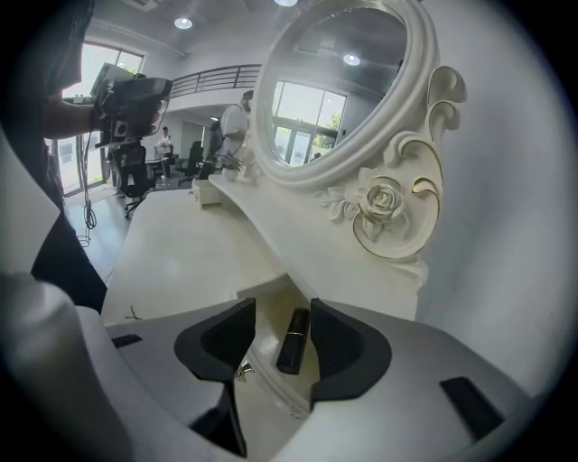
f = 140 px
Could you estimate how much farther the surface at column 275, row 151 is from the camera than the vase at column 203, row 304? I don't see any vase in this image.
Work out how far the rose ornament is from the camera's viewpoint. 161 mm
